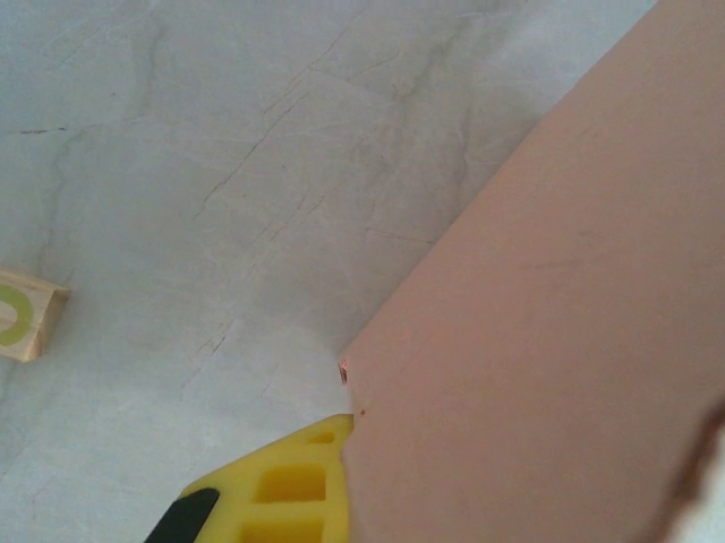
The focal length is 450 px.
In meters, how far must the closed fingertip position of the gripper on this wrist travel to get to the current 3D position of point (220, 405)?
0.112

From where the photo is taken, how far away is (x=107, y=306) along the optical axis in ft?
0.596

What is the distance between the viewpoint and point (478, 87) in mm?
208

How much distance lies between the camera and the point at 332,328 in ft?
0.635

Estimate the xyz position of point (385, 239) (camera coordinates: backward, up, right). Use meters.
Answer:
(-0.199, 0.015, 0.013)

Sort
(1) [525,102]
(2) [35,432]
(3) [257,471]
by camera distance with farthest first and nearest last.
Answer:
(1) [525,102], (2) [35,432], (3) [257,471]

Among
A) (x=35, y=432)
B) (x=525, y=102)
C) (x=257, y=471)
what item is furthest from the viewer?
(x=525, y=102)

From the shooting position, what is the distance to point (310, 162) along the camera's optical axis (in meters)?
0.196

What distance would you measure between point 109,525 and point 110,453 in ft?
0.095

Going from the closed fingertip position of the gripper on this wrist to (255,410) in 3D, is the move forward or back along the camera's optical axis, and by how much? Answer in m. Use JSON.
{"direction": "forward", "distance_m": 0.095}

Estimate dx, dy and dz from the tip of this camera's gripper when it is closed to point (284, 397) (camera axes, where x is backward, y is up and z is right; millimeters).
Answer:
(-97, -18, -31)

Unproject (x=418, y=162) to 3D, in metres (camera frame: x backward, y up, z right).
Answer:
(-0.202, 0.050, 0.028)

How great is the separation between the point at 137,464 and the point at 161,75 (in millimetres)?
164

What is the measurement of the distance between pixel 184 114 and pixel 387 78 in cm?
9.1

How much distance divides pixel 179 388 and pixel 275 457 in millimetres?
128

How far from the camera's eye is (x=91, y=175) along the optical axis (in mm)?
183

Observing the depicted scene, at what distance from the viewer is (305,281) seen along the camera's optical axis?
0.633 ft

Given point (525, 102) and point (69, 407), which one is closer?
point (69, 407)

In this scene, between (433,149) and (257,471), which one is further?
(433,149)

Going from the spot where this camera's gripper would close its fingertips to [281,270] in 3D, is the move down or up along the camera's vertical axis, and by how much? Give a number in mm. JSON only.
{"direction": "up", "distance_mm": 36}

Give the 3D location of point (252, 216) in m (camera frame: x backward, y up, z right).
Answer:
(-0.191, 0.024, -0.045)

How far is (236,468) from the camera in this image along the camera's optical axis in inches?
2.70

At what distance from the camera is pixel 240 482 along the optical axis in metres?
0.065

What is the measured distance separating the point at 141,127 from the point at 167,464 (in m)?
0.141

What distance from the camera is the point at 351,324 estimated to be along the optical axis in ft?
0.639

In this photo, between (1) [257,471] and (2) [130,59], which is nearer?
(1) [257,471]

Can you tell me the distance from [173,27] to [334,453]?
194 mm
